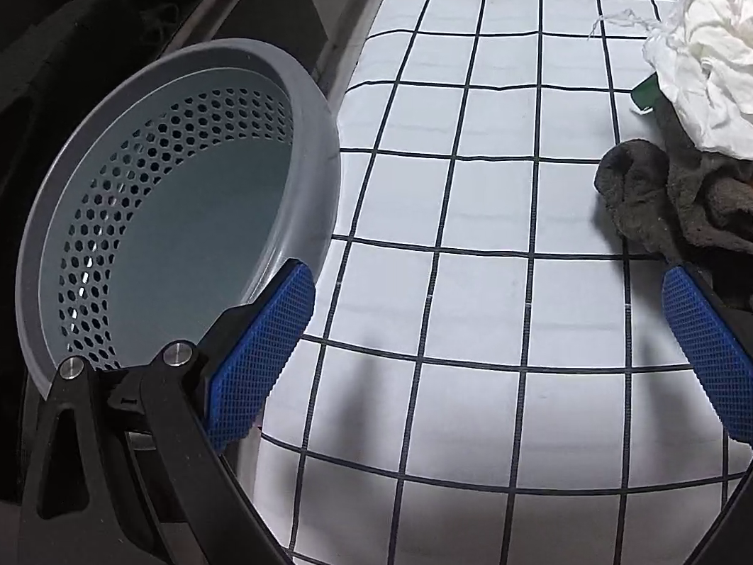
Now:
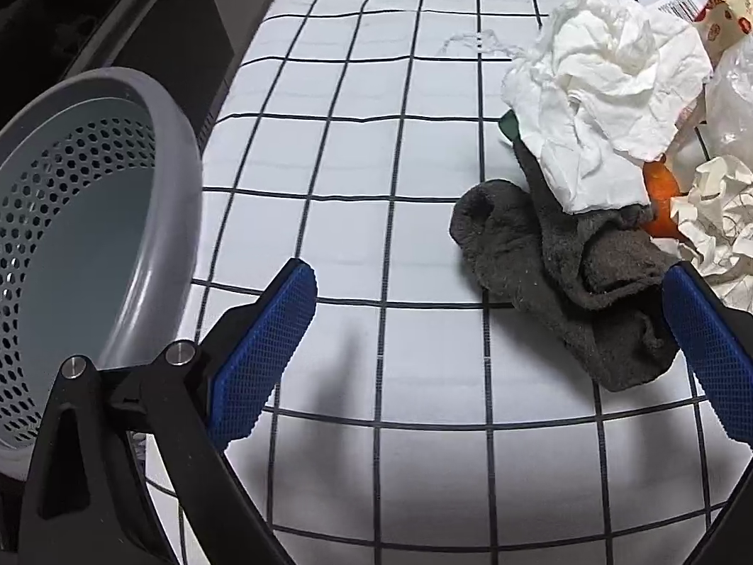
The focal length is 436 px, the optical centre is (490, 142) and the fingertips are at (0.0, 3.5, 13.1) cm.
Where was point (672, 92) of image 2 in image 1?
out of view
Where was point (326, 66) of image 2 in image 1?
[457, 39]
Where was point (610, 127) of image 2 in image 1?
[738, 92]
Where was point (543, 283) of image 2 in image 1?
[672, 233]
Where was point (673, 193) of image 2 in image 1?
out of view
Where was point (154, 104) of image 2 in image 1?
[283, 69]
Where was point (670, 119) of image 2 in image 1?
out of view
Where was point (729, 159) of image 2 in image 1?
out of view
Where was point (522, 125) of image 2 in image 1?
[662, 79]
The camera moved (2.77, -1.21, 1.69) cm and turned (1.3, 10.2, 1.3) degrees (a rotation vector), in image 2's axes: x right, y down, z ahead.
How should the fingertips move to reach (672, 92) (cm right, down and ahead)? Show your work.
Same point in image 1: out of view, so can't triangulate
Depth ≈ 16.4 cm
Right of the camera ≈ 7.3 cm
Down from the camera ≈ -2.0 cm
From the fingertips = (right, down, depth) − fingertips = (7.3, -2.0, 16.4) − (0.0, 3.5, 13.1) = (7.3, -5.5, 3.3) cm
If I closed now, would that point be between the fingertips? no
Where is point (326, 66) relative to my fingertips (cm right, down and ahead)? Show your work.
Same point in image 1: (457, 39)
Lens distortion: too large to triangulate
Depth ≈ 23.9 cm
Right of the camera ≈ -9.6 cm
Down from the camera ≈ -4.4 cm
From the fingertips = (right, down, depth) − fingertips = (-9.6, -4.4, 23.9) − (0.0, 3.5, 13.1) = (-9.6, -7.9, 10.8) cm
If I closed now, would that point be between the fingertips? no
